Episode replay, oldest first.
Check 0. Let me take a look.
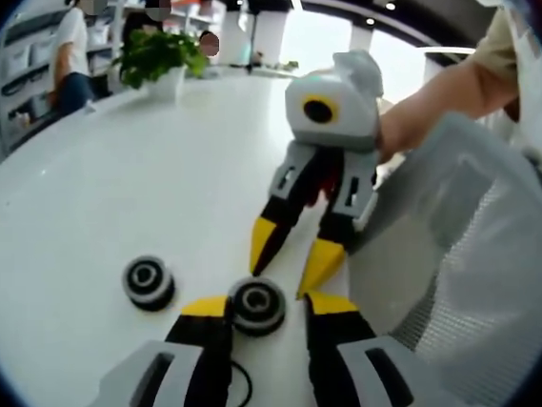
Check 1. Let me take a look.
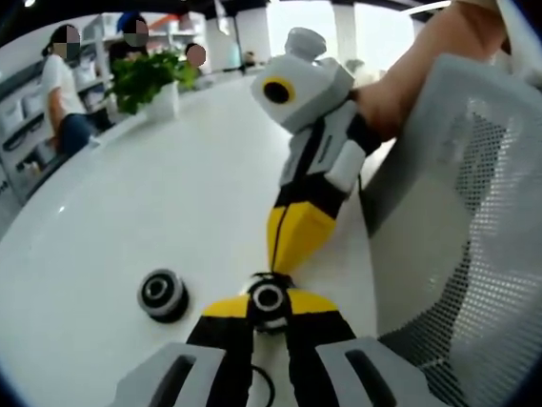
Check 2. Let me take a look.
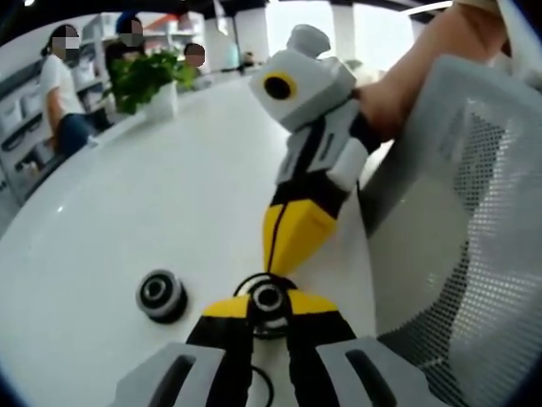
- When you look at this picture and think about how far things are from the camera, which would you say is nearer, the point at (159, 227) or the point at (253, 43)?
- the point at (159, 227)
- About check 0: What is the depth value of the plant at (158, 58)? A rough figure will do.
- roughly 46 centimetres
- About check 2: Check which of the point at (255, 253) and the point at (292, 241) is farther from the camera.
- the point at (255, 253)
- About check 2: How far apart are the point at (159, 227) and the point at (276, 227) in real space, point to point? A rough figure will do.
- roughly 15 centimetres
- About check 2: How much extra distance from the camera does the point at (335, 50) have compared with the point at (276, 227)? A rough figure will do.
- roughly 343 centimetres
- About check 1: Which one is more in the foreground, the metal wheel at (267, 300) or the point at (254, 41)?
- the metal wheel at (267, 300)
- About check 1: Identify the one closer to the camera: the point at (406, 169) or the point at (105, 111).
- the point at (406, 169)
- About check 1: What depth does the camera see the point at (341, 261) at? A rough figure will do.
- roughly 16 centimetres
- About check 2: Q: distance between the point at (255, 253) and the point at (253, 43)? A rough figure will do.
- roughly 524 centimetres
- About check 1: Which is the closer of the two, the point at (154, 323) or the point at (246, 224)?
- the point at (154, 323)
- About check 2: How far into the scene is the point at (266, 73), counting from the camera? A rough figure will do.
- roughly 13 centimetres
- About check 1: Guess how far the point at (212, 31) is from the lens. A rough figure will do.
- roughly 335 centimetres
